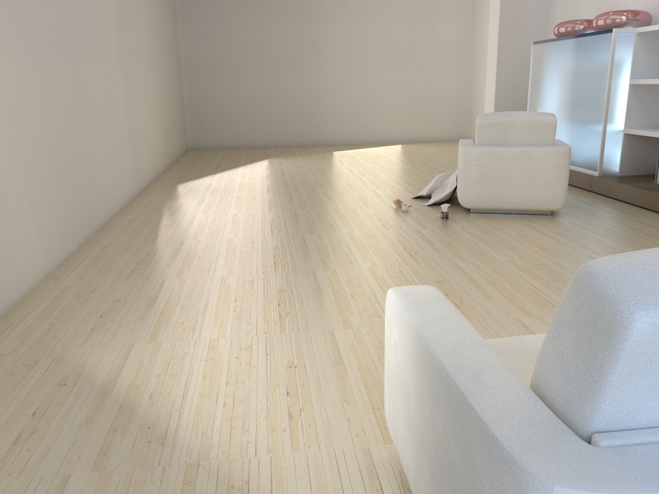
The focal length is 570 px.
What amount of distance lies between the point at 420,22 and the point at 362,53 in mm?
1207

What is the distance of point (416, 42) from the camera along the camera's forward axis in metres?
10.6

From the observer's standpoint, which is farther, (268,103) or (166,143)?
(268,103)

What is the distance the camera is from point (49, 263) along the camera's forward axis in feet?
11.7

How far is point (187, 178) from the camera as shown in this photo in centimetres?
724

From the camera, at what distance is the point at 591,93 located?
574 cm

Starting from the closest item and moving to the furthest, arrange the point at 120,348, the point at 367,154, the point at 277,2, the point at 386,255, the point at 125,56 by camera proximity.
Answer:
the point at 120,348
the point at 386,255
the point at 125,56
the point at 367,154
the point at 277,2

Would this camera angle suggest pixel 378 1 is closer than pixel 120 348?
No

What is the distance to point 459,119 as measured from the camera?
1111 centimetres

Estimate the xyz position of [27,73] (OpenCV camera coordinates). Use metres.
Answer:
(-1.79, -1.03, 3.37)

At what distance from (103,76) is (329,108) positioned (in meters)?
6.17

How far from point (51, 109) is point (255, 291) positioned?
74.7 inches

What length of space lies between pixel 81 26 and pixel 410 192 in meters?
3.40

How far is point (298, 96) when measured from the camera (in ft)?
34.9

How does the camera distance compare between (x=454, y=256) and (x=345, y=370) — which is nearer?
(x=345, y=370)

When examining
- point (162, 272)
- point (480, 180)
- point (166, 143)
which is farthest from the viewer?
point (166, 143)

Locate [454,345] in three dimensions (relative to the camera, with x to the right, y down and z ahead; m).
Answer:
(0.26, 0.20, 1.18)

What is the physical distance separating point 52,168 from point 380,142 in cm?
801

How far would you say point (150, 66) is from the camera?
23.9 feet

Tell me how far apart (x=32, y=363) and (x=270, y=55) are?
8924 mm

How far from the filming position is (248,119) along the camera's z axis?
10.6 meters

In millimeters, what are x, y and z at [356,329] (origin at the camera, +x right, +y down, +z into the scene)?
(127, 385, 2658)

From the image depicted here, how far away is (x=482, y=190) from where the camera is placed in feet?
15.8
